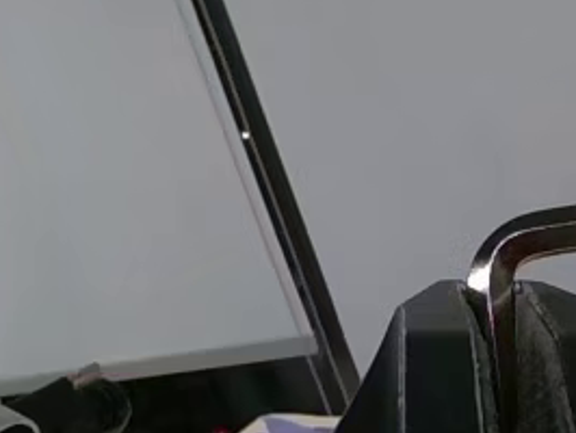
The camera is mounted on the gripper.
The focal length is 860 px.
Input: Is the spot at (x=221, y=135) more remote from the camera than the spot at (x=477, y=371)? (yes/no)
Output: Yes.
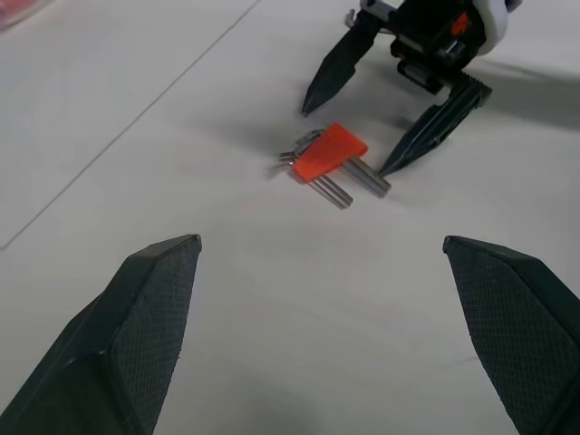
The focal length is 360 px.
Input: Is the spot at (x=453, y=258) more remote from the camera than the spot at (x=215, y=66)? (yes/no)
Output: No.
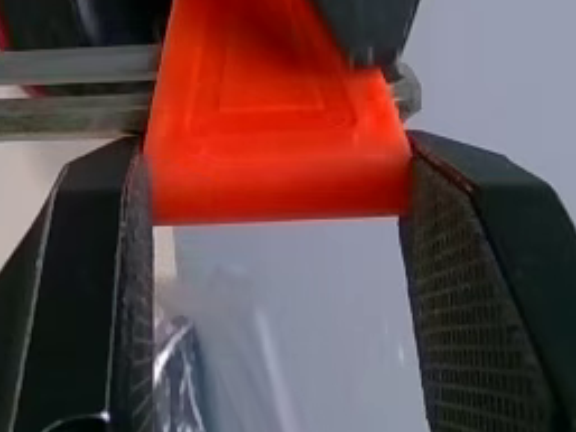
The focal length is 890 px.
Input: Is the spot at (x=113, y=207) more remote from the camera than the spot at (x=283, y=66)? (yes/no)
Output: No.
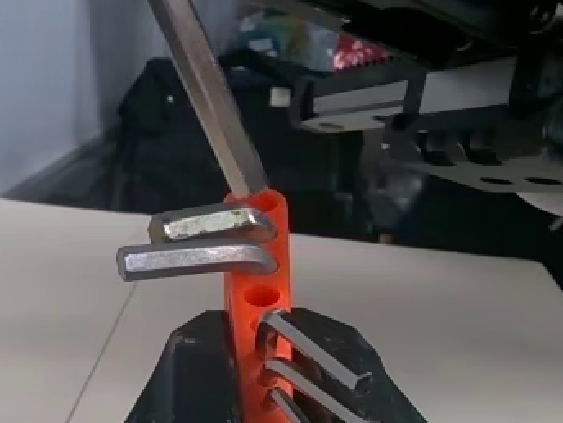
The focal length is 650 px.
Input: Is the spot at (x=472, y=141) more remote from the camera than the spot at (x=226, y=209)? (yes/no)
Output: Yes.
